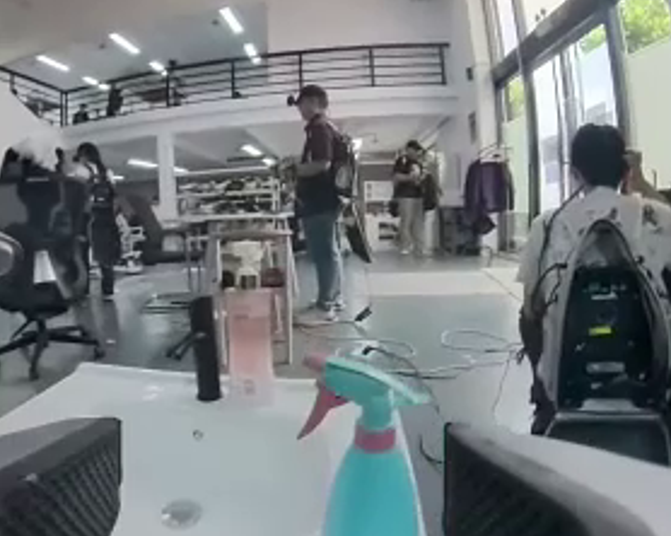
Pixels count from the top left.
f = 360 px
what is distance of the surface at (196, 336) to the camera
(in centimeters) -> ~55.6 centimeters
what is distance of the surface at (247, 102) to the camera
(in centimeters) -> ~615.8 centimeters
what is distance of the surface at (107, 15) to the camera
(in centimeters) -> ~523.6 centimeters
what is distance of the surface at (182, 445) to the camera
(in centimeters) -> ~47.8 centimeters
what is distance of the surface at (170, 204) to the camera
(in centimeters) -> ~652.7 centimeters
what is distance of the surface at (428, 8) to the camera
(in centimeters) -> ~588.5 centimeters
